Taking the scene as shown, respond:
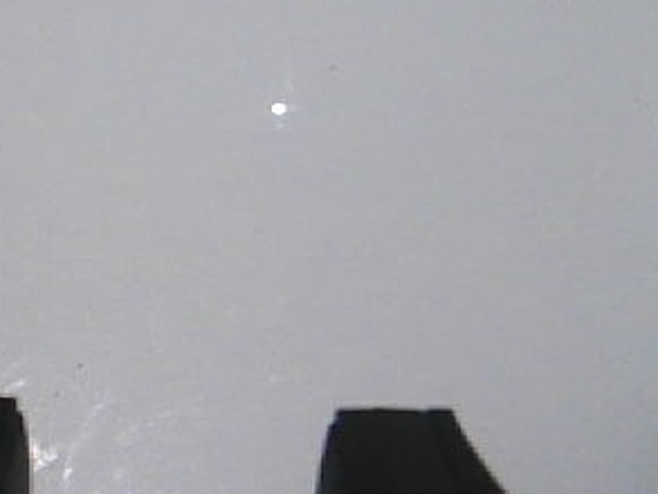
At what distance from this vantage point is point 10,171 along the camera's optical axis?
553 millimetres

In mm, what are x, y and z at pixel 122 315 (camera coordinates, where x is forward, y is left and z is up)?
(483, 92, -31)

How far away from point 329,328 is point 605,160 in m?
0.185

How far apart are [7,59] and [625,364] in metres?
0.377

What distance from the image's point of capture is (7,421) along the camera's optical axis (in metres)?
0.107

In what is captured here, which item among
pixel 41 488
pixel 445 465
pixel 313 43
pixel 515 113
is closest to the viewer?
pixel 445 465

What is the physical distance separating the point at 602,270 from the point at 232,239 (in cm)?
16.9

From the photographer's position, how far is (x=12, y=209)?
1.743 feet

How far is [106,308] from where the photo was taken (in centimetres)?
48.6

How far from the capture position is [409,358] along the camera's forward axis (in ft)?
1.563

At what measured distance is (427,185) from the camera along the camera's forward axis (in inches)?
22.07

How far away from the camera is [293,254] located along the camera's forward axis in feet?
1.700

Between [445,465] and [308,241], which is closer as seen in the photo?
[445,465]

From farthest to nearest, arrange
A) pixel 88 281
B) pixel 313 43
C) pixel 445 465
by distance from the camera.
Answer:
pixel 313 43, pixel 88 281, pixel 445 465

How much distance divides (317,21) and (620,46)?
0.568ft

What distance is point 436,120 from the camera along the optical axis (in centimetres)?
59.9

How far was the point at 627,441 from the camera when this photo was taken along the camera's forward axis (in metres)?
0.452

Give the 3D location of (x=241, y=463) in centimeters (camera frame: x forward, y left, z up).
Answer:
(43.0, 3.4, -8.4)

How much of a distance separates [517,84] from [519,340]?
191mm

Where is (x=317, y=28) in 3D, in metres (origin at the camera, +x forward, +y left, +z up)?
(0.661, 0.007, 0.131)

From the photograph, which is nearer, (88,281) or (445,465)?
(445,465)

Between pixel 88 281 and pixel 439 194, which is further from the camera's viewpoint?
pixel 439 194

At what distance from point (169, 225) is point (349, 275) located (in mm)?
91
